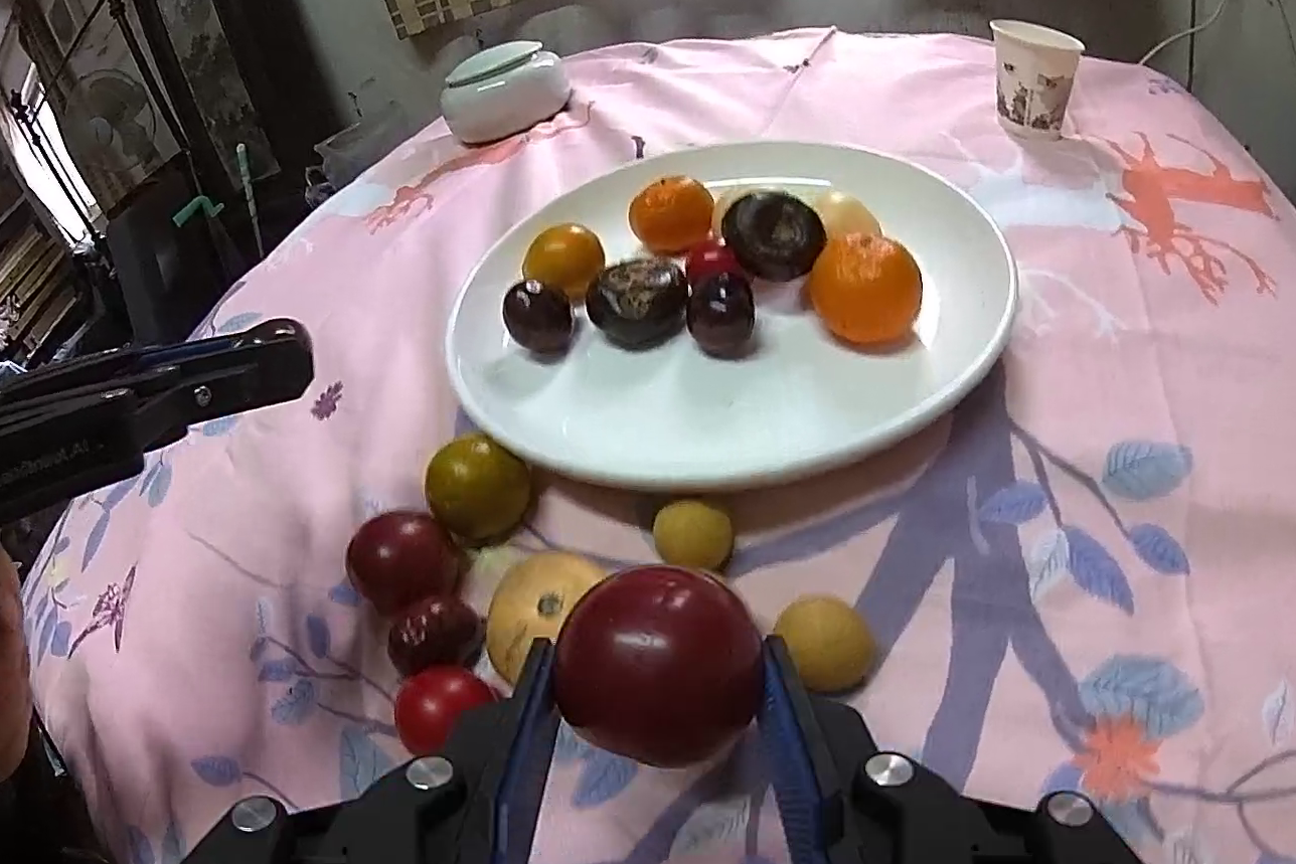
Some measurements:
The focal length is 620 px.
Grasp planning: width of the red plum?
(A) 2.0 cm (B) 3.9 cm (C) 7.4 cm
B
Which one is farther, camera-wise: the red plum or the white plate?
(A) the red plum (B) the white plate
B
